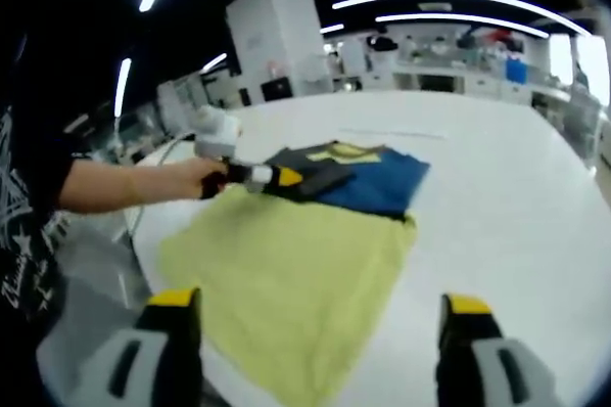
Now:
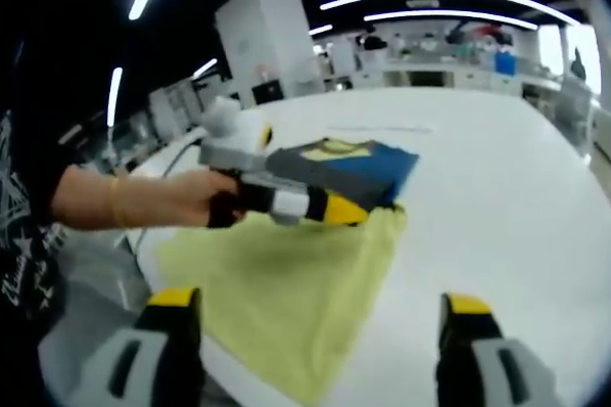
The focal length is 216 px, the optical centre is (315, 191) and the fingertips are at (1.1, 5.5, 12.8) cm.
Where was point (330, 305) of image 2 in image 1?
[334, 313]
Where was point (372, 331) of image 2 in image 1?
[376, 343]
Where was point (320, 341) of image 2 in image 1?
[322, 350]
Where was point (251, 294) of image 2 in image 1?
[253, 297]
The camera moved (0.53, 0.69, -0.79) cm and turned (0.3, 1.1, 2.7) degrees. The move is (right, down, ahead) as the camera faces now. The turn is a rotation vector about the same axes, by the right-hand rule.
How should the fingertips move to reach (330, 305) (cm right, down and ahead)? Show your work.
In image 1: (334, 313)
Lens distortion: too large to triangulate
Depth by eye ≈ 18.4 cm
Right of the camera ≈ 1.4 cm
Down from the camera ≈ 10.8 cm
Offset = (right, down, depth) − fingertips = (1.4, 10.8, 18.4) − (1.1, 5.5, 12.8) = (0.3, 5.3, 5.6) cm
Between the fingers? no
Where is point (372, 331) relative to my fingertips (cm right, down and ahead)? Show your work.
In image 1: (376, 343)
Lens distortion: too large to triangulate
Depth by eye ≈ 15.1 cm
Right of the camera ≈ 4.8 cm
Down from the camera ≈ 12.0 cm
Offset = (right, down, depth) − fingertips = (4.8, 12.0, 15.1) − (1.1, 5.5, 12.8) = (3.7, 6.5, 2.3) cm
Between the fingers? no
